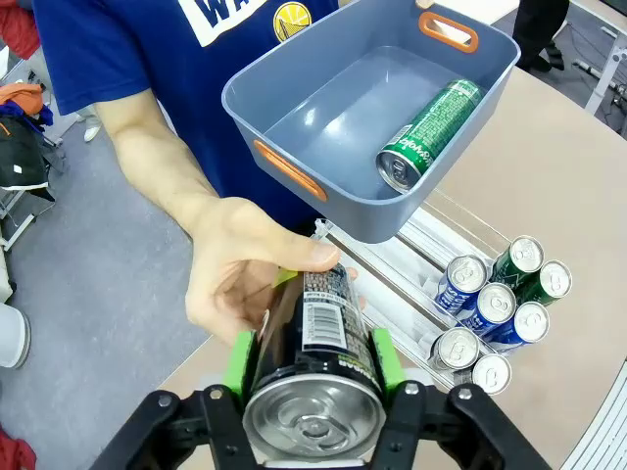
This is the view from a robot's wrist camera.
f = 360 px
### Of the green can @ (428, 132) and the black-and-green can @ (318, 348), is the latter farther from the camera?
No.

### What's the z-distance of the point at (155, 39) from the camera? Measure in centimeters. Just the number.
33.1

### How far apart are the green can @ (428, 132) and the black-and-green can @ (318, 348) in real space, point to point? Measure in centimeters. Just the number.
24.4

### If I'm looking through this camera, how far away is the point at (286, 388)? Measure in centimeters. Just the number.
10.0

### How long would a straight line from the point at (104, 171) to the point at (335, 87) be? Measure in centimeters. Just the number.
221.5

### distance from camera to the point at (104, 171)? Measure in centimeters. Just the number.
205.8

